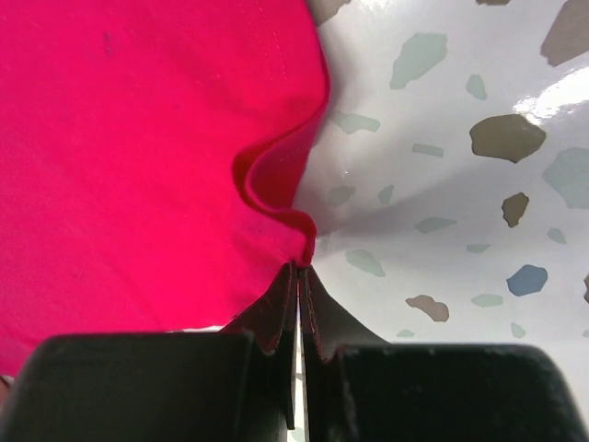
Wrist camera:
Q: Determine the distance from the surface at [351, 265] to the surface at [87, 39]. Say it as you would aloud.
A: one hundred fifty-three millimetres
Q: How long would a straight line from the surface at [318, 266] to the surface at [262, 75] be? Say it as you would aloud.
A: eighty-eight millimetres
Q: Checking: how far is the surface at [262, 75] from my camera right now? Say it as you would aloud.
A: one hundred thirty-four millimetres
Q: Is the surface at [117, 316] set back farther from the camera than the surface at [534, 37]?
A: yes
